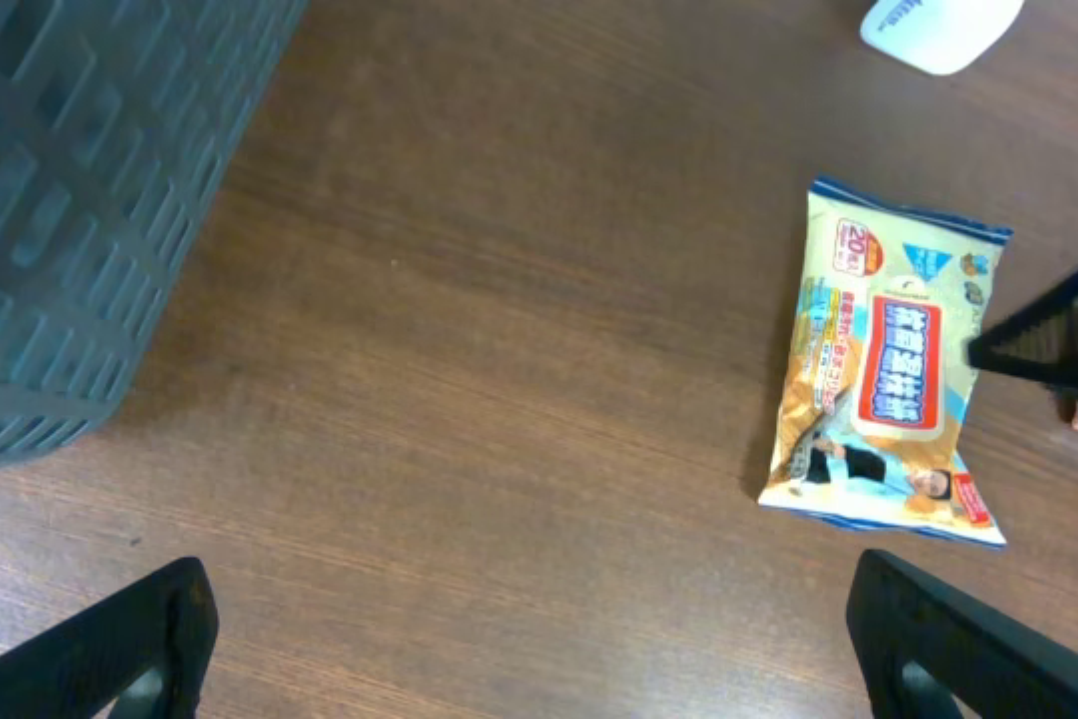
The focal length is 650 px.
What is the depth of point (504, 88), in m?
0.42
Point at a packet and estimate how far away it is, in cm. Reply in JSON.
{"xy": [869, 472], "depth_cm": 38.1}
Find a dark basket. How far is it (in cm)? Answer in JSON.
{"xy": [76, 100], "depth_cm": 18.6}
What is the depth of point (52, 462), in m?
0.33
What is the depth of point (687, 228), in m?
0.43
